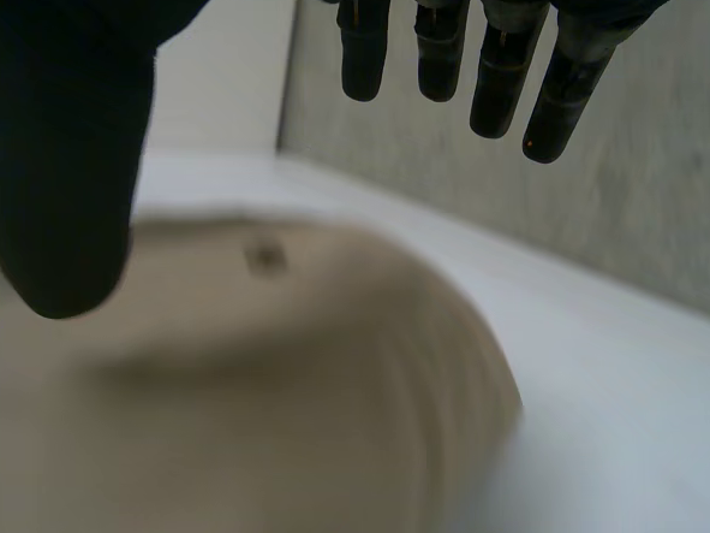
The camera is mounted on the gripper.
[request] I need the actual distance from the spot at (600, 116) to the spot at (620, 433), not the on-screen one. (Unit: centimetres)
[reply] My estimate is 37.4 cm.
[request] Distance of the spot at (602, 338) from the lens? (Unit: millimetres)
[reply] It's about 452 mm away.
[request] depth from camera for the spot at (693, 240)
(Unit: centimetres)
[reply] Roughly 50.5 cm.
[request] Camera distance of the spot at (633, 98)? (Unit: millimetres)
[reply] I'd say 523 mm.
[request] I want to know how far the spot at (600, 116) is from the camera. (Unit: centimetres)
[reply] Close to 54.7 cm.
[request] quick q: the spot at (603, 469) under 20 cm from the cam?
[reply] no
